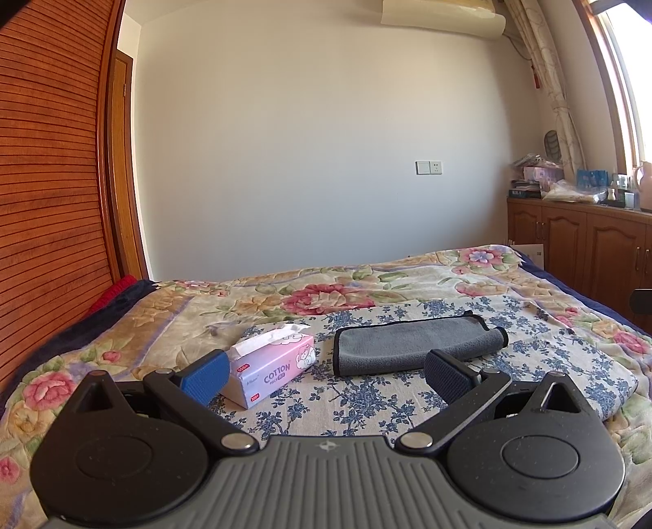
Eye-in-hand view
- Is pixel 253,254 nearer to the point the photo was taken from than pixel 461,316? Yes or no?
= No
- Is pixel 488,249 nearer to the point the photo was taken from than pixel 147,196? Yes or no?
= Yes
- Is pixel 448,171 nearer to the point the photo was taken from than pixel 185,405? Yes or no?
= No
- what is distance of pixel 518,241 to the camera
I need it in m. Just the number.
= 1.75
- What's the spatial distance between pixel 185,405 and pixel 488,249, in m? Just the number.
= 1.28
